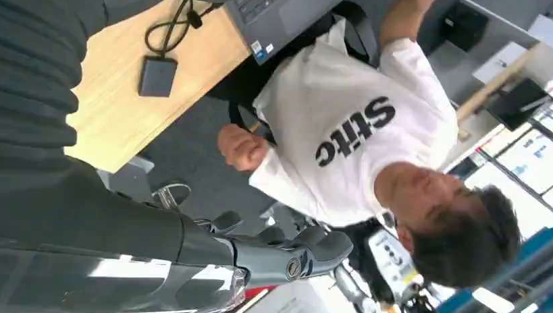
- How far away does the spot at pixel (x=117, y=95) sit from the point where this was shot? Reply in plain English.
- 46 centimetres.
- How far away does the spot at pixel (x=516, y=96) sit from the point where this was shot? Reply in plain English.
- 233 centimetres.
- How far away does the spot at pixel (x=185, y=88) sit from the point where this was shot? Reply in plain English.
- 53 centimetres.
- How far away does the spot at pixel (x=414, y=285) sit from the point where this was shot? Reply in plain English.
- 163 centimetres.
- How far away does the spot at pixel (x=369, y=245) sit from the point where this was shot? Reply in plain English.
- 170 centimetres.
